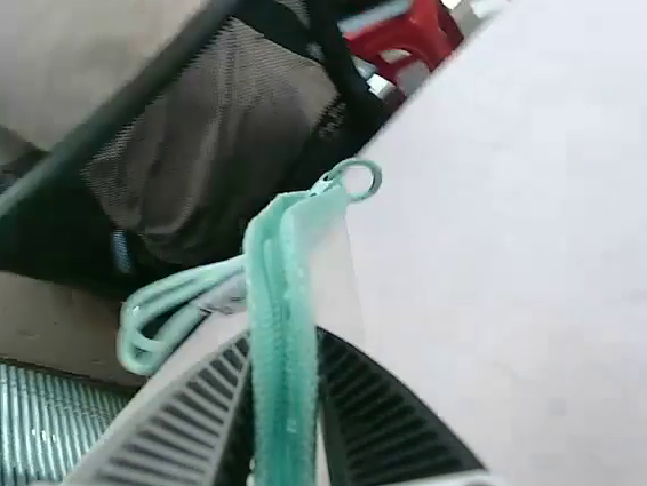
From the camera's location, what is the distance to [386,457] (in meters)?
0.09

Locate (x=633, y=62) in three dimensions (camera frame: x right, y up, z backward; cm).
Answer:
(23.5, 13.7, -39.8)

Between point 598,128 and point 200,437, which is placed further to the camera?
point 598,128

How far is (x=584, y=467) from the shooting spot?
274mm

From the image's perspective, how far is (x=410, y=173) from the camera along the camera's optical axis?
47.4 cm

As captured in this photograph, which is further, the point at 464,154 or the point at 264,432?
the point at 464,154

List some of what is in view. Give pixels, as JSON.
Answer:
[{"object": "pouch", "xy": [284, 269]}]

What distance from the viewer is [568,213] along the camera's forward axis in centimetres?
35.9

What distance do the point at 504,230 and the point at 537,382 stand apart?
4.55 inches

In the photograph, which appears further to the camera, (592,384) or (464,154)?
(464,154)

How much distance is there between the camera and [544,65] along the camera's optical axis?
0.45 metres

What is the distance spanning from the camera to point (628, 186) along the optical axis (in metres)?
0.34

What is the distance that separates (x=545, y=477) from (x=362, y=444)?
9.43 inches

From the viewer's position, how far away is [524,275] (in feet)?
1.16

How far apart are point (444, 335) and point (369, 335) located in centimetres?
6.2

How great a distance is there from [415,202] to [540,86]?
0.14 metres

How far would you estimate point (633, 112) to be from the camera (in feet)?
1.23

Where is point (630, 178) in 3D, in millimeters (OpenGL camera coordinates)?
(201, 42, -346)
